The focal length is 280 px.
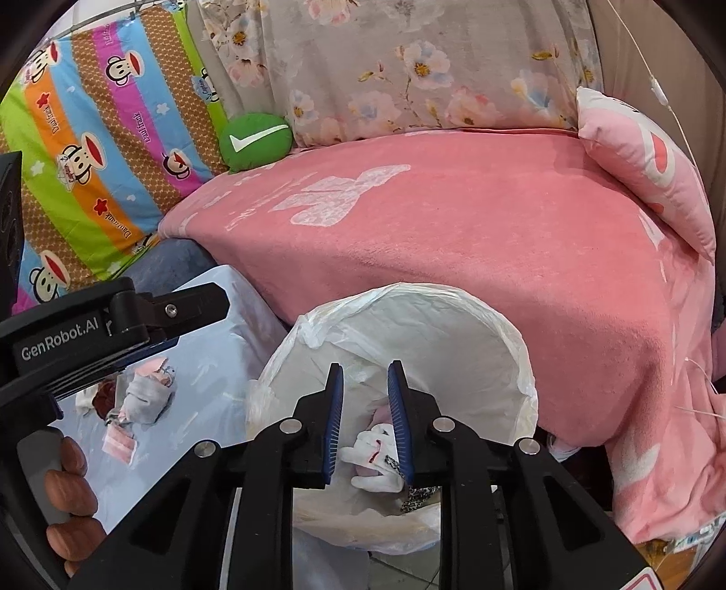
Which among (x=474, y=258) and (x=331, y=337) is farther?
(x=331, y=337)

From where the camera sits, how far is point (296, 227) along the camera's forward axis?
431 millimetres

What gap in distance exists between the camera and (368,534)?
13.1cm

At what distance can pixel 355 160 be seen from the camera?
66.3 centimetres

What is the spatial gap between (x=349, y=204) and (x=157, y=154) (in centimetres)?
98.4

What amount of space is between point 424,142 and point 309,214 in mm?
438

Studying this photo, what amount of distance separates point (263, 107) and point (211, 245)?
33.75 inches

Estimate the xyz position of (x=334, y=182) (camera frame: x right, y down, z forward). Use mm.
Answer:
(-66, -266, 566)

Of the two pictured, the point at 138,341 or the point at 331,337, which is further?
the point at 331,337

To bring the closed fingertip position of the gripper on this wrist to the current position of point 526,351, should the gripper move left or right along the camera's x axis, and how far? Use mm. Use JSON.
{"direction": "right", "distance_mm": 130}

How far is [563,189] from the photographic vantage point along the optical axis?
32.8cm

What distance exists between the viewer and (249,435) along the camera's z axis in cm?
20.9

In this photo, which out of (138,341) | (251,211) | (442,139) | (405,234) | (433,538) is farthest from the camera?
(442,139)

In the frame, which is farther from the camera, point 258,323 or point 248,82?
point 248,82

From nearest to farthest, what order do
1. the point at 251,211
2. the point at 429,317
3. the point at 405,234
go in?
the point at 429,317
the point at 405,234
the point at 251,211

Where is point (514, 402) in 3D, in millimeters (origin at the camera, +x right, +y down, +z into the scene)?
(121, 79, 197)

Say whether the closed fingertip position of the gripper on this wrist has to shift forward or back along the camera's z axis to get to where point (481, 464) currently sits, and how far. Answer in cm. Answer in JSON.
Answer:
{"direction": "back", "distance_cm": 6.6}

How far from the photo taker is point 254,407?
22.7 cm

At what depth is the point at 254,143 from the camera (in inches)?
40.70

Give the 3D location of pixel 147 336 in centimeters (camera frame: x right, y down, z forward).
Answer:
(-7.6, 1.1, 7.7)

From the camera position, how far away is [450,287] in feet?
0.900

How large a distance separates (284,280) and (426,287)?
0.954ft

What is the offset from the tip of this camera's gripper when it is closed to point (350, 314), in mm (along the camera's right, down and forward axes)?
(-17, -27, 177)

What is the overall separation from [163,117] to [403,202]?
3.739ft

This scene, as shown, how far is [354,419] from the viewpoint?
39.0 cm

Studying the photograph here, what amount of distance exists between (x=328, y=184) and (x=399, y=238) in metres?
0.318

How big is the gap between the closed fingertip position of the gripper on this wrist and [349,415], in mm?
281
